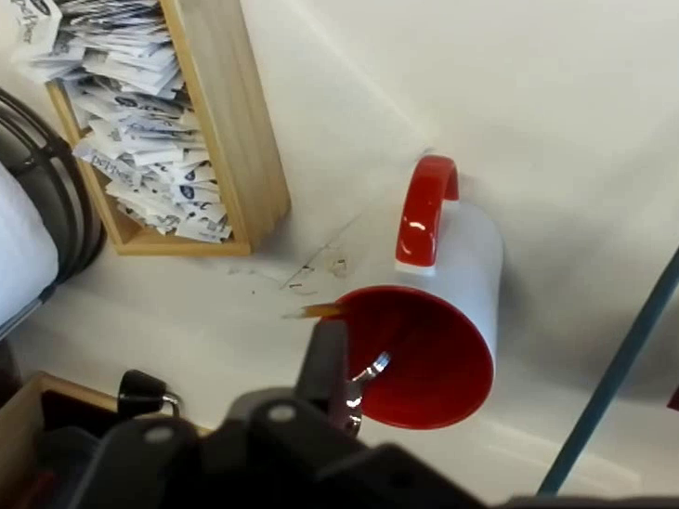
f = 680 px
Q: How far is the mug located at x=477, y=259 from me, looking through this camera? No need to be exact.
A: about 35 centimeters
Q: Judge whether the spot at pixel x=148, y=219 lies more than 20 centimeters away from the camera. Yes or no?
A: yes
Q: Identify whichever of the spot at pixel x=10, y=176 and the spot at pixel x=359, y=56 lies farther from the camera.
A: the spot at pixel x=10, y=176
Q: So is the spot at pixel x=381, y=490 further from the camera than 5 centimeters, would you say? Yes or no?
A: yes
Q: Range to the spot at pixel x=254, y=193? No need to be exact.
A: about 39 centimeters
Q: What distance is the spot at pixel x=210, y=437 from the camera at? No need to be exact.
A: about 12 centimeters
